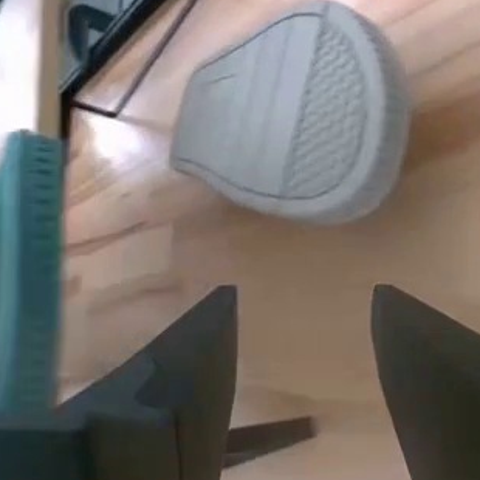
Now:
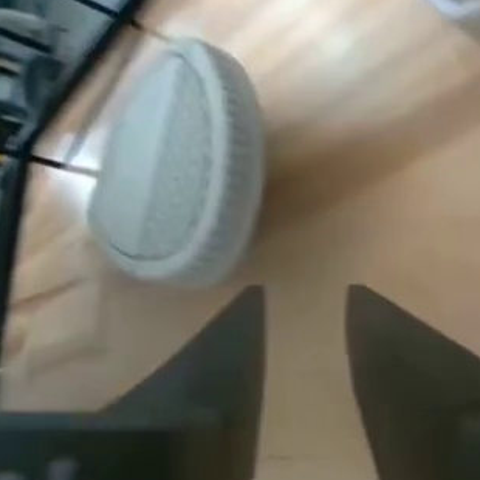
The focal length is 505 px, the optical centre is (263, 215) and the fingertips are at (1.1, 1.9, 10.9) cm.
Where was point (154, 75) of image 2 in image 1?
[278, 32]
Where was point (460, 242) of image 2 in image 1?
out of view
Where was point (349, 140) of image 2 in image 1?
[462, 96]
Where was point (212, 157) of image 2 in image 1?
[367, 109]
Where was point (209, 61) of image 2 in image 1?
[356, 22]
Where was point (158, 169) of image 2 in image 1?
[298, 119]
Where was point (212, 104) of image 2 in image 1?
[364, 62]
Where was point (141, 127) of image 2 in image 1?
[267, 81]
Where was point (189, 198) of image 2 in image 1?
[341, 145]
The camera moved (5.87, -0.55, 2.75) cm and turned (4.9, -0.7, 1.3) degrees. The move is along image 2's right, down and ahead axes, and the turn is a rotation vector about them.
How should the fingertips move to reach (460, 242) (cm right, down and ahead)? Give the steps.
In image 1: out of view, so can't triangulate
Estimated depth ≈ 16.5 cm
Right of the camera = (x - centre x) × depth / focal length = (460 - 263) × 16.5 / 505 = 6.4 cm
Down from the camera = (y - centre y) × depth / focal length = (242 - 215) × 16.5 / 505 = 0.9 cm
From the fingertips = (right, down, depth) - fingertips = (6.4, 0.9, 16.5) - (1.1, 1.9, 10.9) = (5.3, -1.0, 5.6) cm
If I closed now, would that point be between the fingertips? no
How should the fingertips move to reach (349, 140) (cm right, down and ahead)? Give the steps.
In image 1: (462, 96)
Lens distortion: small
With the camera's turn undone = (462, 96) rotated by (-4.9, 0.7, -1.3) degrees = (464, 136)
Shift in x = 464 - 349 = 115 px
Pixels from centre = 464 - 263 = 201 px
Depth = (focal length × move right - pixels from centre × move ahead) / shift = (505 × 5.87 - 201 × 2.75) / 115 = (2964.35 - 552.75) / 115 = 2411.6 / 115 = 21.0 cm
Right of the camera = (x - centre x) × depth / focal length = (349 - 263) × 21.0 / 505 = 3.6 cm
Down from the camera = (y - centre y) × depth / focal length = (140 - 215) × 21.0 / 505 = -3.1 cm
From the fingertips = (right, down, depth) - fingertips = (3.6, -3.1, 21.0) - (1.1, 1.9, 10.9) = (2.5, -5.0, 10.1) cm
If I closed now, would that point be between the fingertips? no
